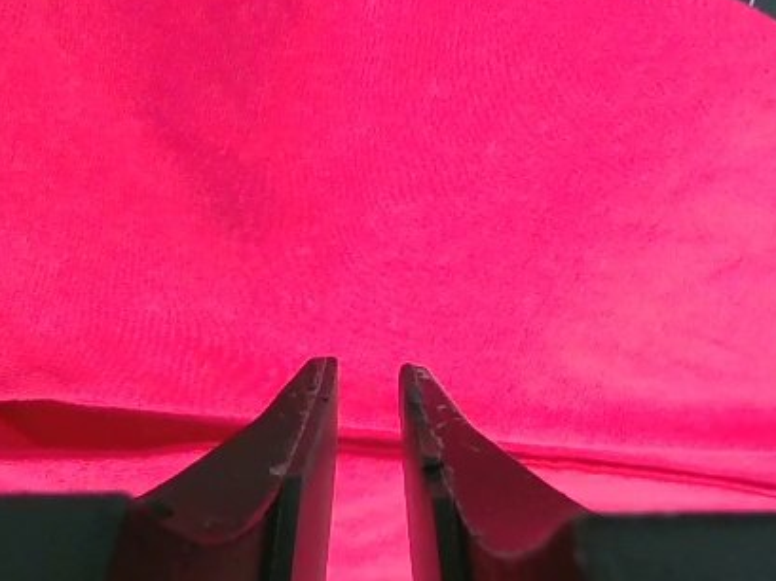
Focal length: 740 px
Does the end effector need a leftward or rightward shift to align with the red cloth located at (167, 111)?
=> left
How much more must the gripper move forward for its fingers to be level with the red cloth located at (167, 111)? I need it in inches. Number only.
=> 1.9
